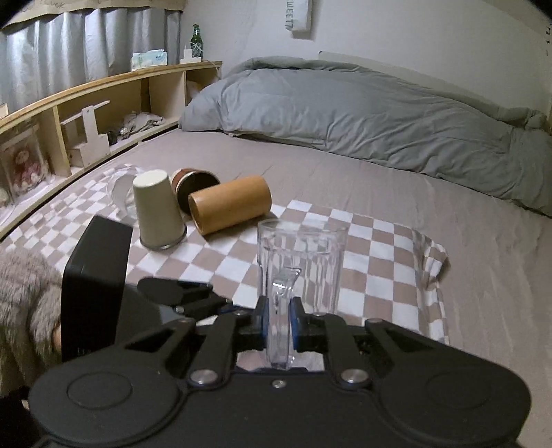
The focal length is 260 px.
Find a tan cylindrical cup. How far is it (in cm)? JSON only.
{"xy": [217, 207], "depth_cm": 35.9}
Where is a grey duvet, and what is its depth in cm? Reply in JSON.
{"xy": [345, 109], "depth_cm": 87.1}
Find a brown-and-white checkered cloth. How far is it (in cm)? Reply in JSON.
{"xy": [392, 265], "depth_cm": 35.2}
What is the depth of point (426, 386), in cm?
4.7
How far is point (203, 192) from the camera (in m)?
0.360
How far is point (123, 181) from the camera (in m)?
0.387
